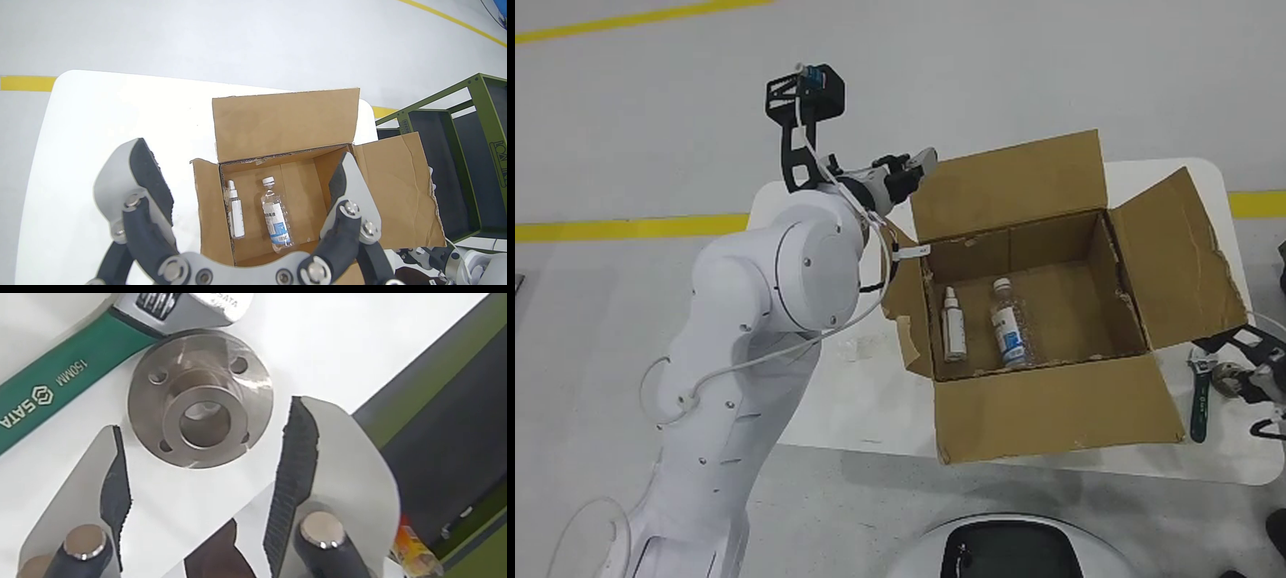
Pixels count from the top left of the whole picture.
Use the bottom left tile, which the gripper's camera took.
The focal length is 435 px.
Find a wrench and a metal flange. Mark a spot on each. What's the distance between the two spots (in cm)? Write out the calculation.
Wrench: pixel (26, 403), depth ≈ 15.7 cm
Metal flange: pixel (199, 396), depth ≈ 14.7 cm
Offset in the image plane ≈ 6.3 cm
Depth offset = 15.7 - 14.7 = 1.0 cm
Straight-line distance = sqrt(offset in the image plane^2 + depth offset^2) = sqrt(6.3^2 + 1.0^2) = 6.4 cm
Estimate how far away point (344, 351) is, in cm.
16.8
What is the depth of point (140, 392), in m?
0.157
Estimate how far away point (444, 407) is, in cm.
75.3
